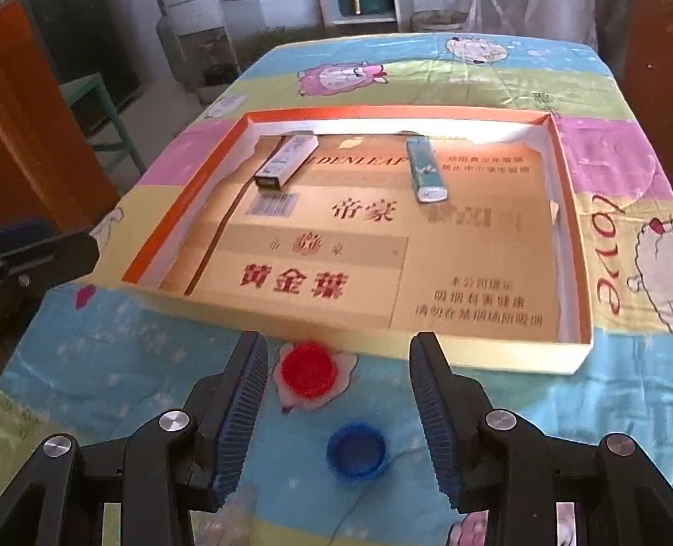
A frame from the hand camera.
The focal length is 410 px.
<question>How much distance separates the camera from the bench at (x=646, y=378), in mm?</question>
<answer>About 181 mm.</answer>
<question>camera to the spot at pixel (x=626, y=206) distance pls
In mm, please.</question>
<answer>About 263 mm.</answer>
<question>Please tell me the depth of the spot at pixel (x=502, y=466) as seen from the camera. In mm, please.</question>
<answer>About 71 mm.</answer>
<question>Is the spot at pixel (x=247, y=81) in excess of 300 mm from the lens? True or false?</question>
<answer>True.</answer>
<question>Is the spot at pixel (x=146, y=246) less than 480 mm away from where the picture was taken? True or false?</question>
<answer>True.</answer>
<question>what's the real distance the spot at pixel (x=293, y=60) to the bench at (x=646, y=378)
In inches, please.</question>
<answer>About 23.8 in.</answer>
